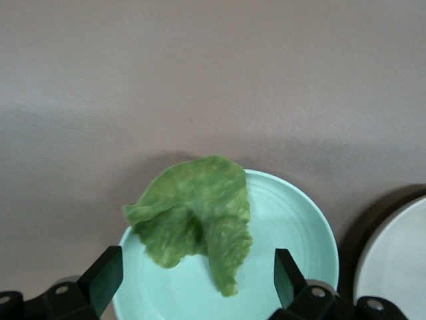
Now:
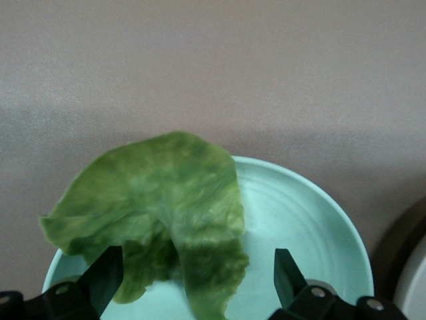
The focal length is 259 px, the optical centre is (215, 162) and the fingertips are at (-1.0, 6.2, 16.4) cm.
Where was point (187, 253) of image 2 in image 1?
[211, 234]
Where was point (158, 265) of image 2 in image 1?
[190, 243]
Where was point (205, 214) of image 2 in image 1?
[223, 208]
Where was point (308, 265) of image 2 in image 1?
[294, 246]
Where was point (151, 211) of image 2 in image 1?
[187, 205]
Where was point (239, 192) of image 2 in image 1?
[247, 193]
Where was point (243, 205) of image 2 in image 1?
[249, 202]
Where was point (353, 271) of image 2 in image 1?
[326, 252]
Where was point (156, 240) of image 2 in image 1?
[189, 225]
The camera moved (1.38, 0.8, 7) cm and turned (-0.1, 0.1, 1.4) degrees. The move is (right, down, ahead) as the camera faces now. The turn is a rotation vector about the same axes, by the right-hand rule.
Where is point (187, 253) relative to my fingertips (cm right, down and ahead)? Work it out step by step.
Match in image 1: (211, 234)
Lens distortion: small
Corrected for the turn = (211, 234) rotated by (0.1, -0.1, -1.4) degrees = (212, 234)
Shift in x = 212 − 187 = 25 px
Pixels from centre = 212 − 215 = -3 px
Depth = (focal length × move right − pixels from centre × move ahead) ÷ shift = (259 × 1.38 − (-3) × 7) ÷ 25 = (357.42 − (-21)) ÷ 25 = 378.42 ÷ 25 = 15.1 cm
Right of the camera = (x − centre x) × depth ÷ focal length = (187 − 215) × 15.1 ÷ 259 = -1.6 cm
Down from the camera = (y − centre y) × depth ÷ focal length = (253 − 162) × 15.1 ÷ 259 = 5.3 cm
From the fingertips = (right, down, depth) − fingertips = (-1.6, 5.3, 15.1) − (-1.0, 6.2, 16.4) = (-0.6, -0.9, -1.3) cm
Is that point where the fingertips would close? maybe
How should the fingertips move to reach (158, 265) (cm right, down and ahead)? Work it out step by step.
Match in image 1: (190, 243)
Lens distortion: small
Corrected for the turn = (190, 243) rotated by (0.1, -0.1, -1.4) degrees = (192, 243)
Shift in x = 192 − 158 = 34 px
Pixels from centre = 192 − 215 = -23 px
Depth = (focal length × move right − pixels from centre × move ahead) ÷ shift = (259 × 1.38 − (-23) × 7) ÷ 34 = (357.42 − (-161)) ÷ 34 = 518.42 ÷ 34 = 15.2 cm
Right of the camera = (x − centre x) × depth ÷ focal length = (158 − 215) × 15.2 ÷ 259 = -3.3 cm
Down from the camera = (y − centre y) × depth ÷ focal length = (265 − 162) × 15.2 ÷ 259 = 6.0 cm
From the fingertips = (right, down, depth) − fingertips = (-3.3, 6.0, 15.2) − (-1.0, 6.2, 16.4) = (-2.3, -0.2, -1.2) cm
Is that point where the fingertips would close? maybe
